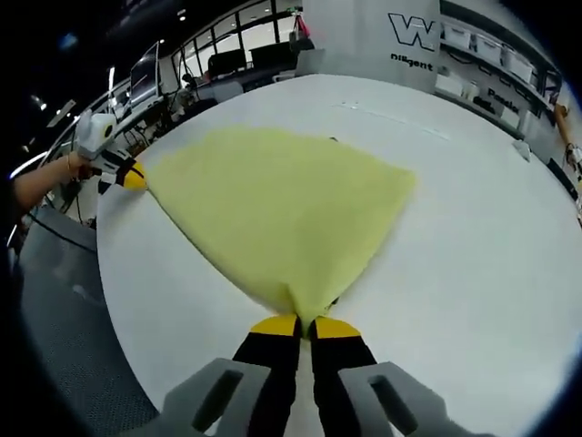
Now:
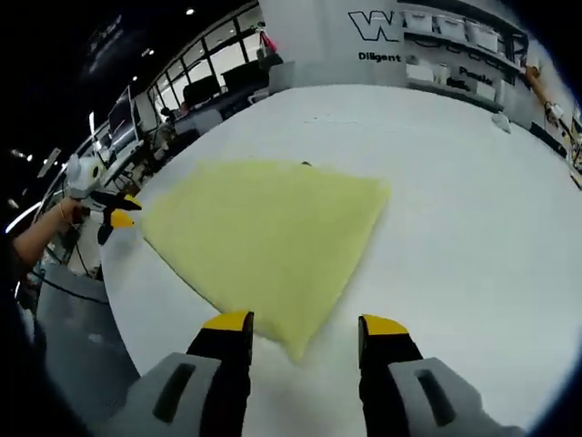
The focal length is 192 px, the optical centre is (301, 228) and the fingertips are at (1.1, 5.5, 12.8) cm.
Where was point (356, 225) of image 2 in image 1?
[382, 207]
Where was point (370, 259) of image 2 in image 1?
[392, 245]
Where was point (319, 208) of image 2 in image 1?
[346, 183]
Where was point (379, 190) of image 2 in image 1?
[406, 180]
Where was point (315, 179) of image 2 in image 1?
[343, 156]
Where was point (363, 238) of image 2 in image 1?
[388, 222]
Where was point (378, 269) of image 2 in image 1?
[400, 256]
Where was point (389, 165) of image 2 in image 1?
[415, 160]
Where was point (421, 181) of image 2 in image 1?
[444, 182]
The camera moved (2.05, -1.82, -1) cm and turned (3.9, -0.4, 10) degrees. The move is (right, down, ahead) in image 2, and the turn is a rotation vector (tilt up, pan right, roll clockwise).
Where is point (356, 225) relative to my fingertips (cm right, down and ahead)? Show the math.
In image 1: (382, 207)
Lens distortion: too large to triangulate
Depth by eye ≈ 17.9 cm
Right of the camera = (x − centre x) × depth / focal length = (356 − 301) × 17.9 / 192 = 5.1 cm
Down from the camera = (y − centre y) × depth / focal length = (225 − 228) × 17.9 / 192 = -0.3 cm
From the fingertips = (right, down, depth) − fingertips = (5.1, -0.3, 17.9) − (1.1, 5.5, 12.8) = (4.0, -5.8, 5.1) cm
If I closed now, would that point be between the fingertips? no
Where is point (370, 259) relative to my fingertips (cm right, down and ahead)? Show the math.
In image 1: (392, 245)
Lens distortion: too large to triangulate
Depth by eye ≈ 16.3 cm
Right of the camera ≈ 6.1 cm
Down from the camera ≈ 2.8 cm
From the fingertips = (right, down, depth) − fingertips = (6.1, 2.8, 16.3) − (1.1, 5.5, 12.8) = (5.0, -2.7, 3.5) cm
If I closed now, would that point be between the fingertips? no
